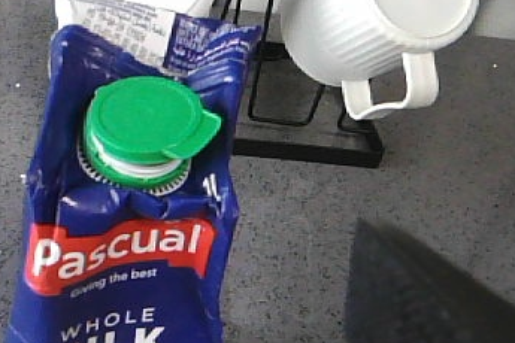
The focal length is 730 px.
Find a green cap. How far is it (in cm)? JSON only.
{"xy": [145, 123], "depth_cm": 18.8}
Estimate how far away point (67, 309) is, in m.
0.193
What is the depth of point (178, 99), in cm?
19.4
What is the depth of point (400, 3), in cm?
39.2
